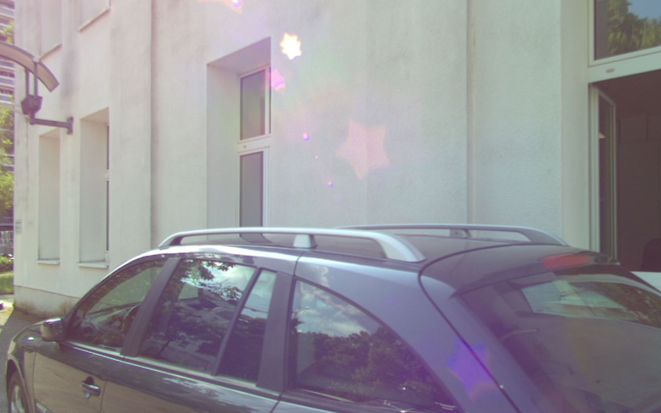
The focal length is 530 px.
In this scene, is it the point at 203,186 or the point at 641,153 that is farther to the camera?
the point at 203,186

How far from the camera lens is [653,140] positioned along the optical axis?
2849 mm

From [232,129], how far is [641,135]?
4001mm

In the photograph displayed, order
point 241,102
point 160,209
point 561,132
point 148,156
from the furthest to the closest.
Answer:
point 148,156
point 160,209
point 241,102
point 561,132

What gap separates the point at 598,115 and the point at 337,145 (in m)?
2.66

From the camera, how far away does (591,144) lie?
9.77ft

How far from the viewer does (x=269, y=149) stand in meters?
5.25

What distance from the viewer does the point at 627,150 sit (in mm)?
2849

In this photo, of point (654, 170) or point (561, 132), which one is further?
point (561, 132)

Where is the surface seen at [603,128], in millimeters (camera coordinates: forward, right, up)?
(2938, 1522, 422)

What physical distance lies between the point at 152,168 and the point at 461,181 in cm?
571

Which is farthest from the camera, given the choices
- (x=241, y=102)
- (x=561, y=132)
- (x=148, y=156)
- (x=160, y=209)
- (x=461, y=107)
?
(x=148, y=156)

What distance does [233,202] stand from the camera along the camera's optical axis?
18.7 feet

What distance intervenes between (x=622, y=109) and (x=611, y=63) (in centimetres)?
27

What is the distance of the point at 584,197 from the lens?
3.01 m

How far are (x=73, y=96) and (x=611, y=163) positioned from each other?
7181 mm

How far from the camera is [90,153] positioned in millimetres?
9619

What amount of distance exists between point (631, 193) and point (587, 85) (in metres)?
0.65

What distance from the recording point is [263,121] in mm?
5367

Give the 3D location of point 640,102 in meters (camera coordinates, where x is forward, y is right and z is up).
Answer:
(2.90, 1.71, 0.56)

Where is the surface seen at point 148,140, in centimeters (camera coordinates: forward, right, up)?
(830, -277, 97)

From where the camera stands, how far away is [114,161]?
26.0 ft

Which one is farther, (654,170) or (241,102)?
(241,102)
